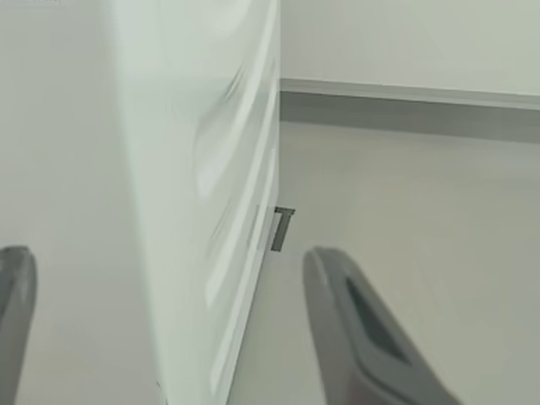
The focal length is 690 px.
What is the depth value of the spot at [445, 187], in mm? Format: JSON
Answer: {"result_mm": 893}
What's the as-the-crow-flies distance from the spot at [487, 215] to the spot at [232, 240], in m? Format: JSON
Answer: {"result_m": 0.408}
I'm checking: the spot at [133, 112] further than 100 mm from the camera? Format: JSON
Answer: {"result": true}
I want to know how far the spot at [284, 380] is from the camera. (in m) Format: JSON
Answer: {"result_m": 0.633}
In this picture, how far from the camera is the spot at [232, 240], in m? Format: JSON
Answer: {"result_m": 0.542}
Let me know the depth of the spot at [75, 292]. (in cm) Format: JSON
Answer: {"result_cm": 34.0}
